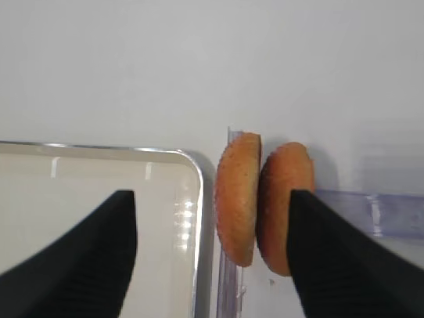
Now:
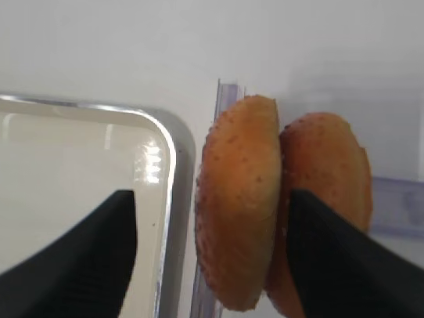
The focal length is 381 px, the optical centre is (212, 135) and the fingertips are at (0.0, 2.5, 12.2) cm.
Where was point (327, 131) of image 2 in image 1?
[290, 151]
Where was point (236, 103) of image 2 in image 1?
[236, 137]
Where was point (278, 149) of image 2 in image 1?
[257, 159]
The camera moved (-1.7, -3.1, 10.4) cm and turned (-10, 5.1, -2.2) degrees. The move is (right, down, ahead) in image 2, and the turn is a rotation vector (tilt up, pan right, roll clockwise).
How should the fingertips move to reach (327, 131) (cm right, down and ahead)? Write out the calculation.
Match in image 1: (290, 151)
Lens distortion: small
With the camera's turn undone = (290, 151) rotated by (10, -5.1, 2.2) degrees = (256, 87)
Shift in x = 256 - 327 = -71 px
Pixels from centre = 256 - 212 = 44 px
Depth = (focal length * move right - pixels from centre * move ahead) / shift = (381 * (-1.7) - 44 * 10.4) / (-71) = (-647.7 - 457.6) / (-71) = -1105.3 / (-71) = 15.6 cm
Right of the camera = (x - centre x) * depth / focal length = (327 - 212) * 15.6 / 381 = 4.7 cm
Down from the camera = (y - centre y) * depth / focal length = (131 - 135) * 15.6 / 381 = -0.2 cm
Offset = (right, down, depth) - fingertips = (4.7, -0.2, 15.6) - (0.0, 2.5, 12.2) = (4.7, -2.7, 3.4) cm
Is that point where the fingertips would close? no
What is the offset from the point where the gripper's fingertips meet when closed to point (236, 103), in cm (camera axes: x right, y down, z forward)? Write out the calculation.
Match in image 1: (236, 137)
Lens distortion: small
With the camera's turn undone = (236, 137) rotated by (10, -5.1, 2.2) degrees = (203, 70)
Shift in x = 203 - 236 = -33 px
Pixels from centre = 203 - 212 = -9 px
Depth = (focal length * move right - pixels from centre * move ahead) / shift = (381 * (-1.7) - (-9) * 10.4) / (-33) = (-647.7 - (-93.6)) / (-33) = -554.1 / (-33) = 16.8 cm
Right of the camera = (x - centre x) * depth / focal length = (236 - 212) * 16.8 / 381 = 1.1 cm
Down from the camera = (y - centre y) * depth / focal length = (103 - 135) * 16.8 / 381 = -1.4 cm
Offset = (right, down, depth) - fingertips = (1.1, -1.4, 16.8) - (0.0, 2.5, 12.2) = (1.1, -3.9, 4.6) cm
Is that point where the fingertips would close? no
